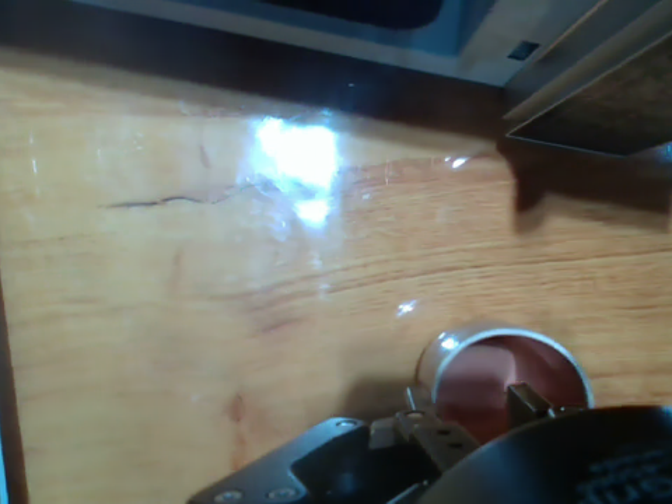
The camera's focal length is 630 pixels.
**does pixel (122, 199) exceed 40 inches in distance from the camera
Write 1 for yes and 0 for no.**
0

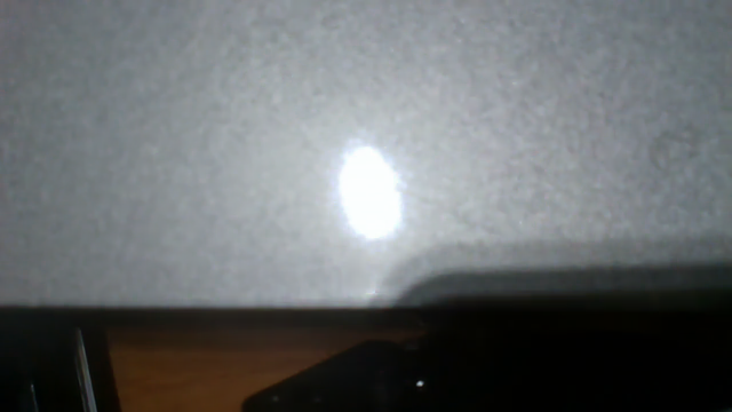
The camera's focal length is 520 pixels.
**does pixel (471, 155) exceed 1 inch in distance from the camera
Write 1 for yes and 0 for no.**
1

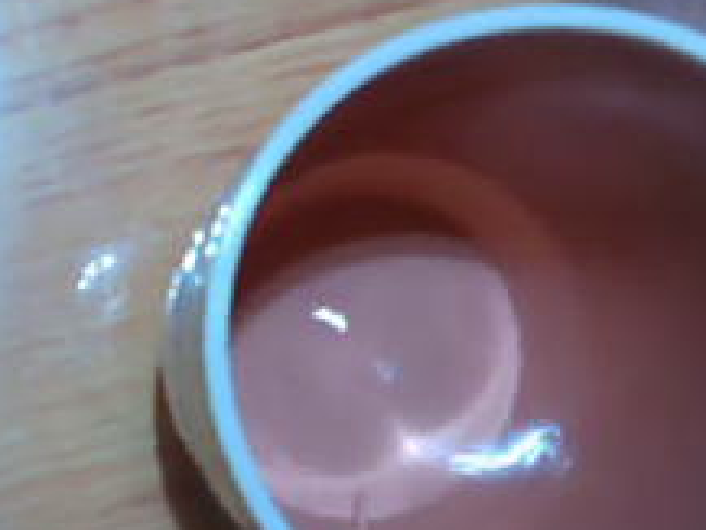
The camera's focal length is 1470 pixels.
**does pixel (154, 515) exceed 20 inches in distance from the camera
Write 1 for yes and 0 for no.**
0

